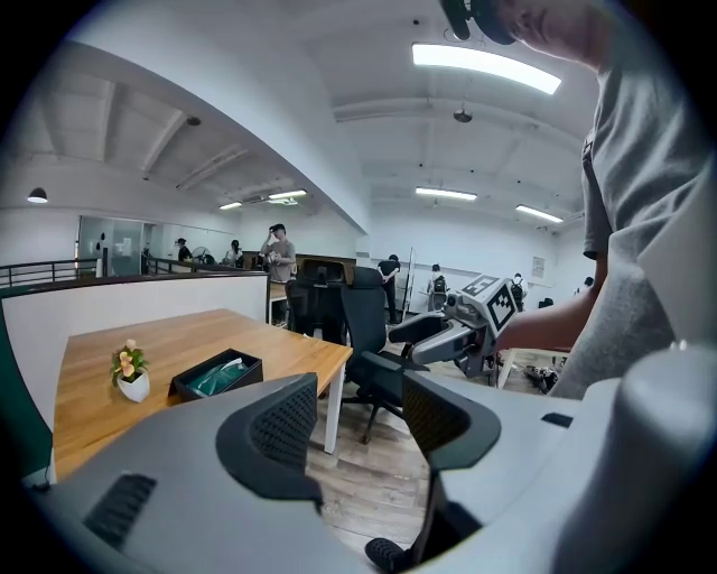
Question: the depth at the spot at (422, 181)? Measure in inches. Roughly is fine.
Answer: Roughly 141 inches from the viewpoint.

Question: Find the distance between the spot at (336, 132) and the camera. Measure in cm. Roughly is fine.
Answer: 212 centimeters or so.

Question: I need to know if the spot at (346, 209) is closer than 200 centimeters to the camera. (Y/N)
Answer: N

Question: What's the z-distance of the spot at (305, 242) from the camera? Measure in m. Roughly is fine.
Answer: Somewhere near 5.44 meters.

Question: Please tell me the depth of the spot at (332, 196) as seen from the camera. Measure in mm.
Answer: I'd say 2475 millimeters.

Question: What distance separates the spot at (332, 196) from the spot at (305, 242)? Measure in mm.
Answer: Close to 3259 millimeters.

